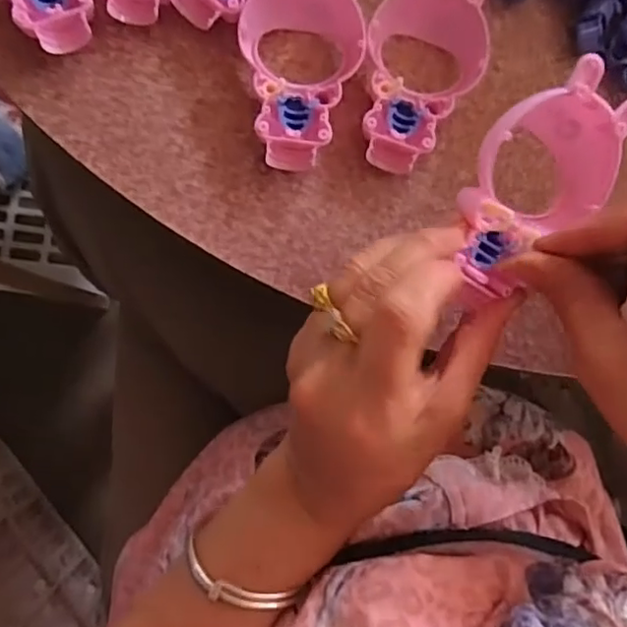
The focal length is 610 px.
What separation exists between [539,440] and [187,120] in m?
0.273

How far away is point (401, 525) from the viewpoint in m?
0.306

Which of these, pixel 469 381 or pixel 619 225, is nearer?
pixel 619 225

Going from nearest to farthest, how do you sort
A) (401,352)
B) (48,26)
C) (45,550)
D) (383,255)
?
(401,352) → (383,255) → (48,26) → (45,550)

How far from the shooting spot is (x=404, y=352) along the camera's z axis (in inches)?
7.90

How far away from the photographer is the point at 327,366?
0.217 m

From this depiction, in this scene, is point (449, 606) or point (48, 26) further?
point (48, 26)

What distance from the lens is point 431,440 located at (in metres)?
0.245

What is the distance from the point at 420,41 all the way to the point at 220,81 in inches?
4.32

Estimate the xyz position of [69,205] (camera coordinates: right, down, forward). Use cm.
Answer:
(-16.4, -7.3, 41.1)

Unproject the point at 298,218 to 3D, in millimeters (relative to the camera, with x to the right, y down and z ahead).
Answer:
(-7, -48, 307)

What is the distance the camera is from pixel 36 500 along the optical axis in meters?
1.006

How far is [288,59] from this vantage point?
12.34 inches

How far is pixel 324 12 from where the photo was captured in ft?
0.998

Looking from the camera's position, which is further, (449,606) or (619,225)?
(449,606)

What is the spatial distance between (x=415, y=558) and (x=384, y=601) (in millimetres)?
20

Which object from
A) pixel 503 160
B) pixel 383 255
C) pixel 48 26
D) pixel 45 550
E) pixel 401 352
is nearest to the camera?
pixel 401 352

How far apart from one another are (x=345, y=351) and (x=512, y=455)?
7.83 inches

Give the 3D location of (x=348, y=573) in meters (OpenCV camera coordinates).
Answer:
(0.015, 0.109, 0.259)

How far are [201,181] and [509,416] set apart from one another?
0.222 meters

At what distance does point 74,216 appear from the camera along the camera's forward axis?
1.355ft

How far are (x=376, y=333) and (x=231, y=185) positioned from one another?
0.139 m

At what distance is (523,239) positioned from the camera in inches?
9.65
